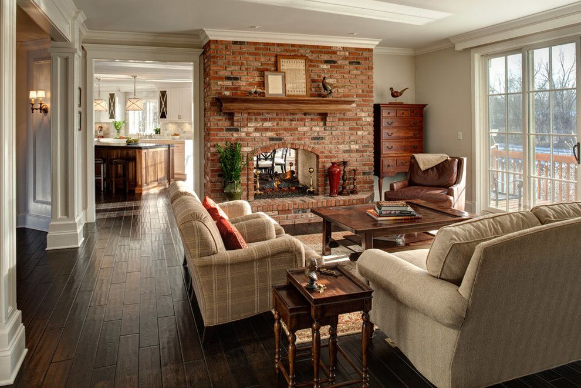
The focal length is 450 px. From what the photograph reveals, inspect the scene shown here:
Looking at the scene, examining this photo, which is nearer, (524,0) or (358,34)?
(524,0)

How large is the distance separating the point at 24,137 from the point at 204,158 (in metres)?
2.35

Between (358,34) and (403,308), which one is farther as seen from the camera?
(358,34)

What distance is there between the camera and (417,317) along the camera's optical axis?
2135mm

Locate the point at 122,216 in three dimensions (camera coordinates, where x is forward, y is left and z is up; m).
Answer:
(6.74, 2.51, -0.33)

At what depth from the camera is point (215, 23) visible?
5.58 metres

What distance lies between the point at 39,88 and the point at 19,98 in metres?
0.37

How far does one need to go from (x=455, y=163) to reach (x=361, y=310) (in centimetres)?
455

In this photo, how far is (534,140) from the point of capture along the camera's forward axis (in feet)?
18.9

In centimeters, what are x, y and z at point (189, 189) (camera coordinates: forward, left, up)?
(368, 83, 4)

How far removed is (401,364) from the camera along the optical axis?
7.95 feet

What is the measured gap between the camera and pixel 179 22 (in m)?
5.48

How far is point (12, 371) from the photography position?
2.29 metres

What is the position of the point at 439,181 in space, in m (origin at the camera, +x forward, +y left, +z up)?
(6.22, -2.05, 0.17)

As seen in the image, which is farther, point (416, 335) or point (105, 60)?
point (105, 60)

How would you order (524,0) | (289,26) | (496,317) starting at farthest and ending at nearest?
(289,26) > (524,0) > (496,317)

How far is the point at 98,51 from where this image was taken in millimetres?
6062

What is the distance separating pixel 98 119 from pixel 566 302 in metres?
13.1

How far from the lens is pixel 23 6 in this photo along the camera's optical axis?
3.32 meters

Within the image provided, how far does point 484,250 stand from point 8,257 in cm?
239

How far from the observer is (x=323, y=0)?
4906 millimetres

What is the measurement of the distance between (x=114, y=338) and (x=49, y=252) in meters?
2.44

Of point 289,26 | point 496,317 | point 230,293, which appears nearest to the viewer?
point 496,317
